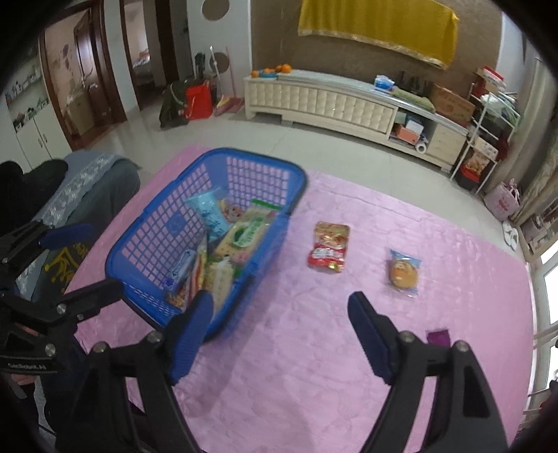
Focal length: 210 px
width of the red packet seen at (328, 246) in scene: 0.058 metres.
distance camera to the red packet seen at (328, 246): 0.350 metres.
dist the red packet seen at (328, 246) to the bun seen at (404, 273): 0.136 metres.
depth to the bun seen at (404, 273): 0.302 metres.
